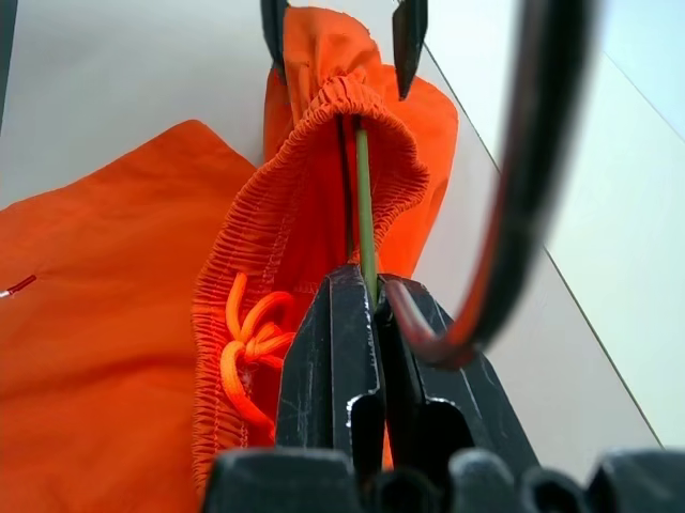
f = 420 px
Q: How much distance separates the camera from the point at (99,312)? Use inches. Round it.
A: 8 inches
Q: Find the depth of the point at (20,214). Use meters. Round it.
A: 0.21 meters
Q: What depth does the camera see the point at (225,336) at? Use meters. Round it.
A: 0.12 meters
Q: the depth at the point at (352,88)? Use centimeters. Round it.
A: 12 centimeters
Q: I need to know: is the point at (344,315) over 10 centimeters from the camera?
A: nope
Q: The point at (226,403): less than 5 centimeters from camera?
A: nope
